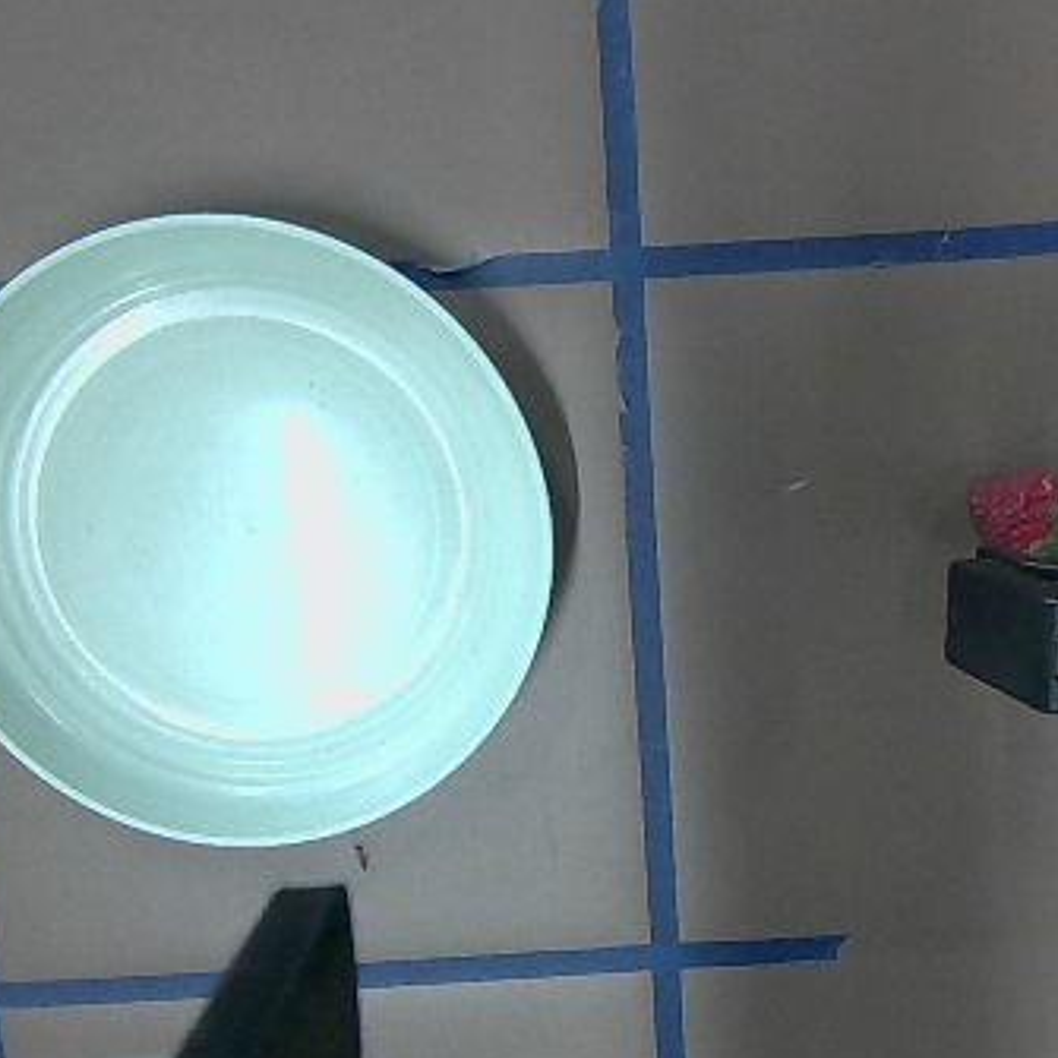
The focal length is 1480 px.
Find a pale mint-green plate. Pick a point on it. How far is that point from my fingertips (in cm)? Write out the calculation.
Where the fingertips would meet: pixel (795, 921), depth ≈ 15.9 cm
Pale mint-green plate: pixel (232, 513), depth ≈ 47.0 cm
Ahead = object depth − fingertip depth = 47.0 − 15.9 = 31.1 cm
Right of the fingertips ≈ -15.7 cm
Down from the fingertips ≈ -5.4 cm
Distance = √(ahead² + right² + down²) = √(31.1² + (-15.7)² + (-5.4)²) = 35.3 cm
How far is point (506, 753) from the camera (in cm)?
49.4
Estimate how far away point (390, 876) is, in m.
0.504
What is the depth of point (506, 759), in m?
0.495
